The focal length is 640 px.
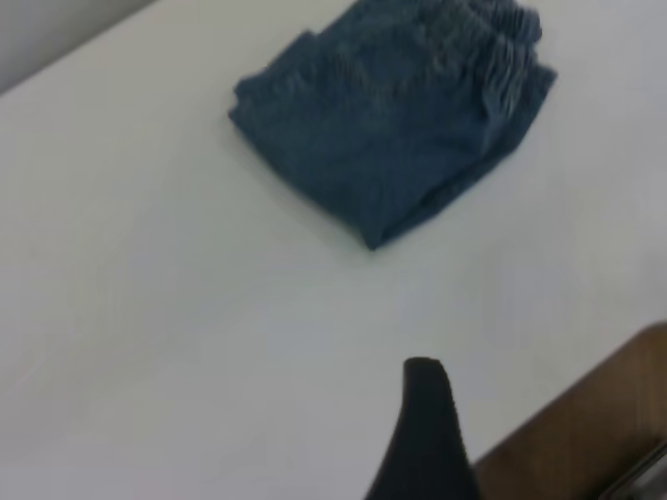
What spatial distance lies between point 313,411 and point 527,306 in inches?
8.48

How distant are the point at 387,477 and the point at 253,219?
0.543m

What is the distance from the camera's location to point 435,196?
1.952ft

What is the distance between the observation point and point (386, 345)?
568mm

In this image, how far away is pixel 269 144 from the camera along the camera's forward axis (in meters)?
0.611

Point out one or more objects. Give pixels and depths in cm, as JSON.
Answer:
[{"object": "folded pants", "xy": [391, 125], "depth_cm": 59.6}, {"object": "worktop", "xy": [157, 314], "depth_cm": 58.0}]

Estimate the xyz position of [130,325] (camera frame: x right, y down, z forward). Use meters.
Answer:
(-0.188, 0.061, 0.576)

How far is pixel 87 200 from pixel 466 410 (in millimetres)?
408

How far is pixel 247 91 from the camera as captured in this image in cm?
62.8

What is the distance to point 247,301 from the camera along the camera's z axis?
586 millimetres

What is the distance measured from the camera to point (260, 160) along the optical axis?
640 mm

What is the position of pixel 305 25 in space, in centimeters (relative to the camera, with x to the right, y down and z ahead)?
(-3.8, -25.7, 71.0)

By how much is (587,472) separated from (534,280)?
99.4 cm

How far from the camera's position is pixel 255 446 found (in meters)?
0.532

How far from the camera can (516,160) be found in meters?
0.643
